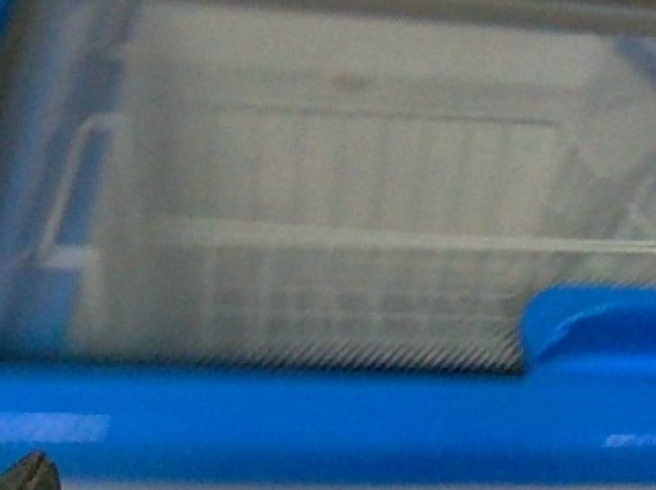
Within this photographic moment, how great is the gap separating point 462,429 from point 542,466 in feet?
0.096

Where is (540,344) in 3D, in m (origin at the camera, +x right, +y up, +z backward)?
(0.069, -0.032, -0.264)

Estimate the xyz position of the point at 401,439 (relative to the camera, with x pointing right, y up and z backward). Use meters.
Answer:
(0.021, -0.057, -0.234)

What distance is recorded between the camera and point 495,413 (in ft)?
0.806

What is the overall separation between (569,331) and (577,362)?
0.036 feet

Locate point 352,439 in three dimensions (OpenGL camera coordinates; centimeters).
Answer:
(0.7, -5.6, -23.1)

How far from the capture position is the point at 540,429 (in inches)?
9.63

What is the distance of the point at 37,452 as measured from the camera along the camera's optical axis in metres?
0.096

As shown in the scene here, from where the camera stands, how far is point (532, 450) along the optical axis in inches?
9.52

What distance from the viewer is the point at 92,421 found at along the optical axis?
0.221m

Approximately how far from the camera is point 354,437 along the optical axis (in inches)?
9.12

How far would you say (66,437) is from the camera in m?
0.217

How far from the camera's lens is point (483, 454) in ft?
0.784

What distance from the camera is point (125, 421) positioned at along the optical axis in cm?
22.3

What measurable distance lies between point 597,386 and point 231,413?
0.118m
